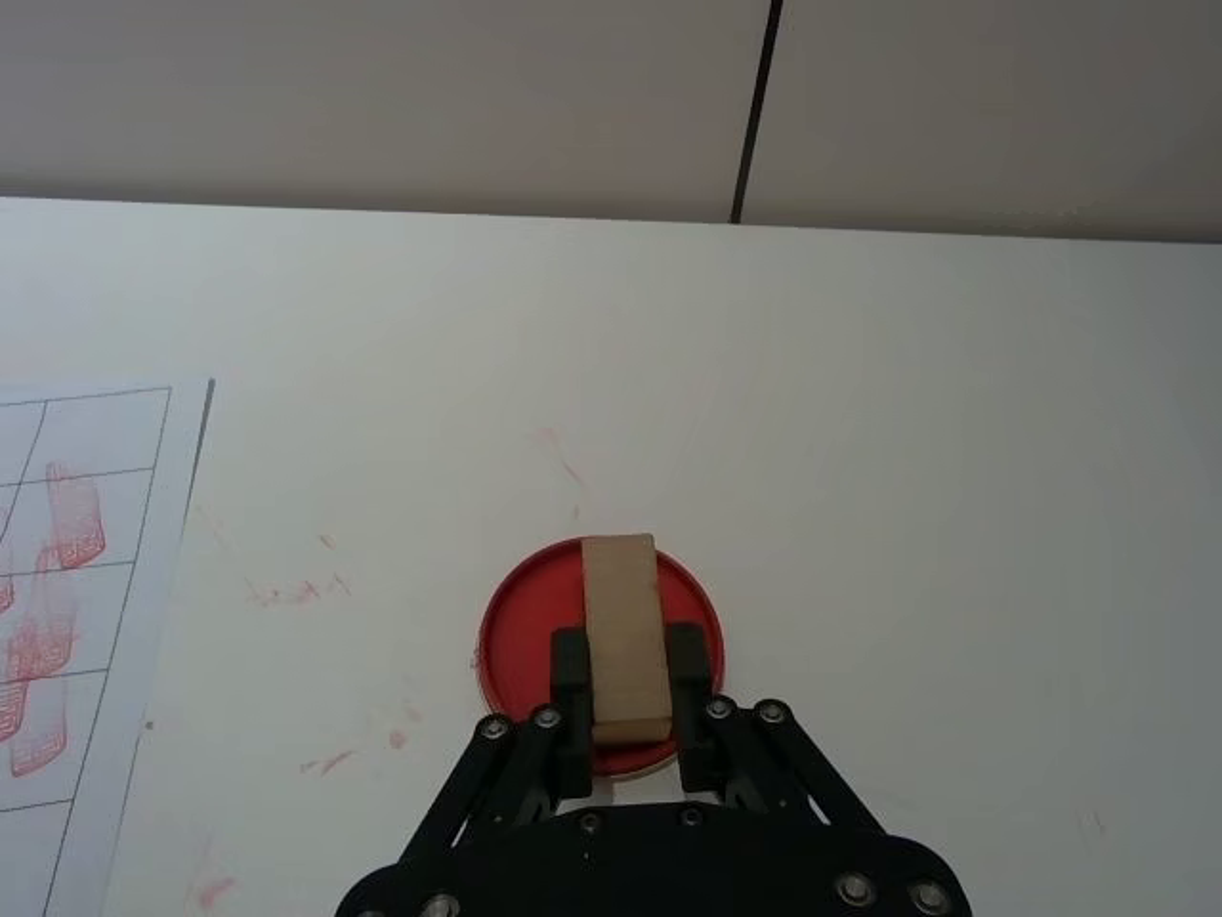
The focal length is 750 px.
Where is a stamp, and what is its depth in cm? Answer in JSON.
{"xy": [629, 660], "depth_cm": 17.3}
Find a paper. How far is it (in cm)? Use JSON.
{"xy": [100, 593], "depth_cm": 21.6}
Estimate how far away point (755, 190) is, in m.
0.34
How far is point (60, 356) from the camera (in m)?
0.26
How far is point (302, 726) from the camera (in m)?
0.20
